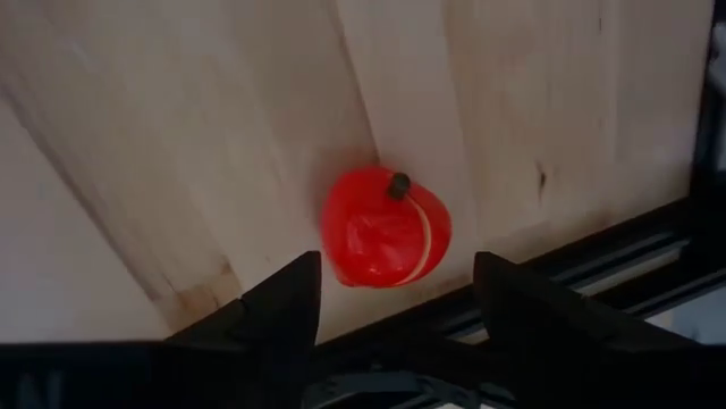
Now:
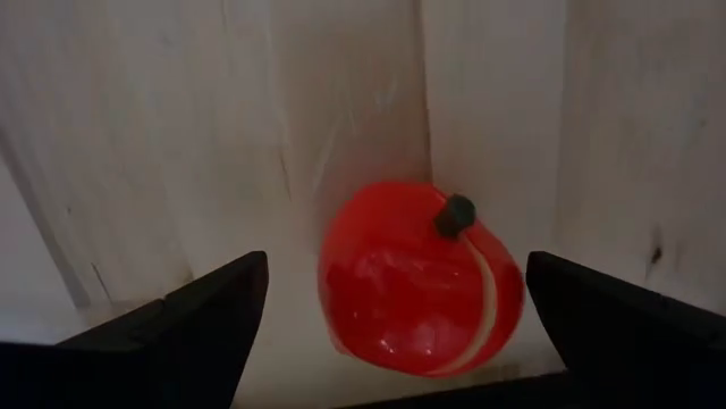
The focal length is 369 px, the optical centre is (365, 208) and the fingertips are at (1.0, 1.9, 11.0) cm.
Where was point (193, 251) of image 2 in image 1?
[224, 238]
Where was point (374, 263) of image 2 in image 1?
[356, 225]
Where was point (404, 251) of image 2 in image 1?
[372, 213]
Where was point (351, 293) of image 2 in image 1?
[346, 246]
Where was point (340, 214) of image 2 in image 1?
[326, 194]
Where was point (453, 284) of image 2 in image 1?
[404, 226]
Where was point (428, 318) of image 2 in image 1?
[395, 250]
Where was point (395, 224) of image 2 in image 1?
[363, 194]
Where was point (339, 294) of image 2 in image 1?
[338, 248]
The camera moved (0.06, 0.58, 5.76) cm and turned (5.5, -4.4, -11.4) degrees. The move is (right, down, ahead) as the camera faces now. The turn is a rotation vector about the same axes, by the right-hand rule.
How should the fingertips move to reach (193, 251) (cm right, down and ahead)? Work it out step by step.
Match in image 1: (224, 238)
Lens distortion: small
With the camera's turn undone = (224, 238) rotated by (-5.5, 4.4, 11.4) degrees = (248, 247)
Shift in x = 248 − 193 = 55 px
Pixels from centre = 248 − 365 = -117 px
Depth = (focal length × move right − pixels from centre × move ahead) / shift = (369 × 0.06 − (-117) × 5.76) / 55 = (22.14 − (-673.92)) / 55 = 696.06 / 55 = 12.7 cm
Right of the camera = (x − centre x) × depth / focal length = (193 − 365) × 12.7 / 369 = -5.9 cm
Down from the camera = (y − centre y) × depth / focal length = (251 − 208) × 12.7 / 369 = 1.5 cm
From the fingertips = (right, down, depth) − fingertips = (-5.9, 1.5, 12.7) − (1.0, 1.9, 11.0) = (-6.9, -0.4, 1.7) cm
If I closed now, would that point be between the fingertips? no
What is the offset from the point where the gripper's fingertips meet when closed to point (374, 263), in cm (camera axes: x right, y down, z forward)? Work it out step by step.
Match in image 1: (356, 225)
Lens distortion: small
With the camera's turn undone = (356, 225) rotated by (-5.5, 4.4, 11.4) degrees = (377, 261)
Shift in x = 377 − 374 = 3 px, too small to triangulate
Estimated depth ≈ 9.5 cm
Right of the camera = (x − centre x) × depth / focal length = (374 − 365) × 9.5 / 369 = 0.2 cm
Down from the camera = (y − centre y) × depth / focal length = (263 − 208) × 9.5 / 369 = 1.4 cm
From the fingertips = (right, down, depth) − fingertips = (0.2, 1.4, 9.5) − (1.0, 1.9, 11.0) = (-0.8, -0.5, -1.5) cm
If I closed now, would that point be between the fingertips? yes
